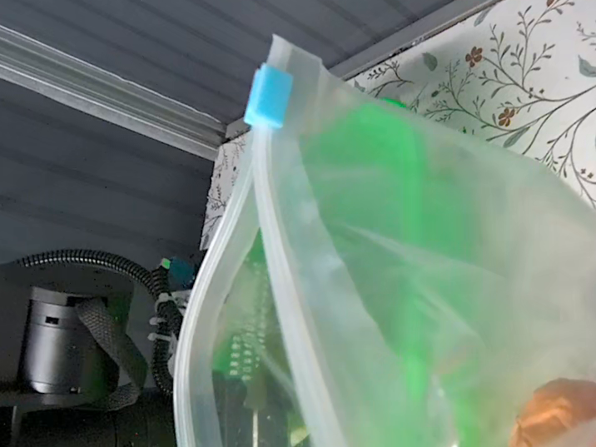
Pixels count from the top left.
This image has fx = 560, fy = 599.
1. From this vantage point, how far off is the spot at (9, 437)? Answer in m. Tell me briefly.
The camera is 0.332m from the spot at (9, 437).
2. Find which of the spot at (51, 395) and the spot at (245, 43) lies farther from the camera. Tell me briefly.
My answer is the spot at (245, 43).
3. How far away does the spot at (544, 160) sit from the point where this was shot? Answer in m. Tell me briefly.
It's 0.388m away.
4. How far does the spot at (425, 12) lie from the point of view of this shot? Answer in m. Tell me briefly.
Its depth is about 0.582m.
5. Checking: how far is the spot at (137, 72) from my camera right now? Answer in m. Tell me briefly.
Roughly 0.839m from the viewpoint.
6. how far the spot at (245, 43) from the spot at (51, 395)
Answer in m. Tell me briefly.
Best guess: 0.489m.
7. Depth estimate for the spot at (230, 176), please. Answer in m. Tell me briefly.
Somewhere near 0.852m.
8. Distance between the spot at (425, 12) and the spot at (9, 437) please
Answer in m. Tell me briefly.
About 0.490m.
